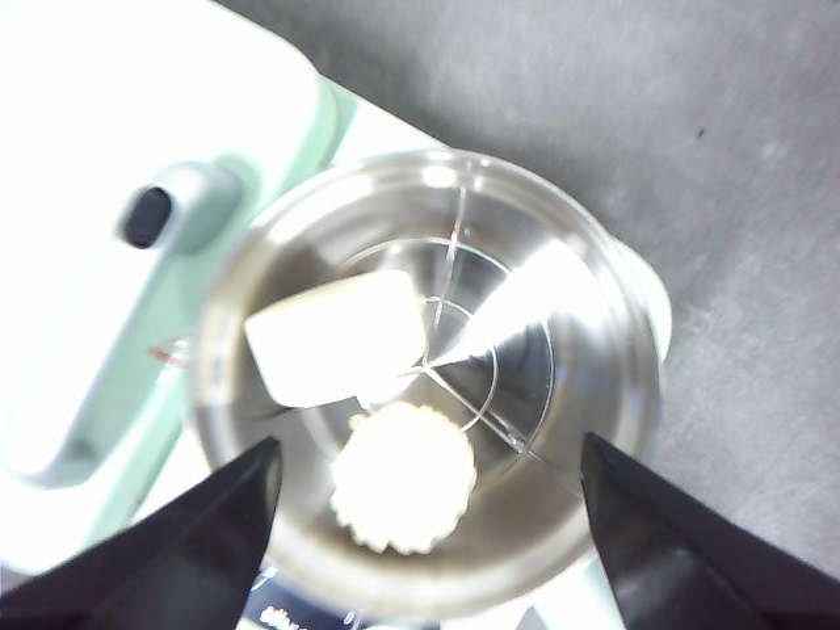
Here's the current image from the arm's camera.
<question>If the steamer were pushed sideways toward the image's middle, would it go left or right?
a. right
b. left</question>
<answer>b</answer>
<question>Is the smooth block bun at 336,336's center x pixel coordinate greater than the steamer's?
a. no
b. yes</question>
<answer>a</answer>
